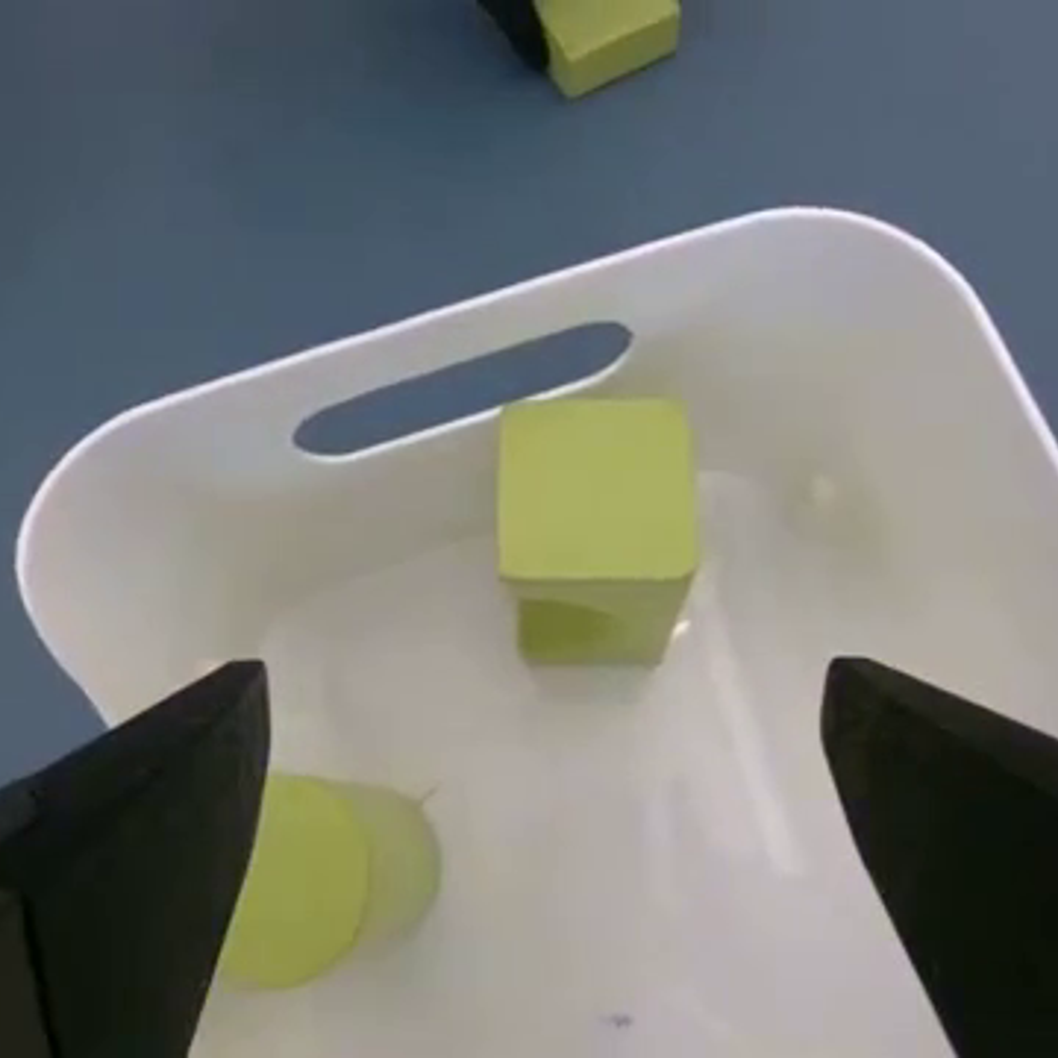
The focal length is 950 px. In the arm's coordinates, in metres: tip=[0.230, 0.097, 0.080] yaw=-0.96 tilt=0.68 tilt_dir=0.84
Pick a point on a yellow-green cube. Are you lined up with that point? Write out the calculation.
Yellow-green cube: pixel (598, 524)
Going straight down, the gripper lands at: (582, 750)
Gap right in the image ≈ 0.006 m
Gap up in the image ≈ 0.028 m
Image right, in the arm's axes = (cos(yaw), sin(yaw)) = (cos(-0.96), sin(-0.96)) = (0.574, -0.819)
Image up, in the arm's axes = (-sin(yaw), cos(yaw)) = (0.819, 0.574)
Move = gap right × image right + gap up × image up = 0.006 × (0.574, -0.819) + 0.028 × (0.819, 0.574) = (0.026, 0.011) m
Goal = tip + move = (0.230, 0.097) + (0.026, 0.011) = (0.256, 0.108) m
Length of the move = √(0.026² + 0.011²) = 0.028 m
Lined up (within 0.02 m)? 0.028 ≥ 0.02, so no
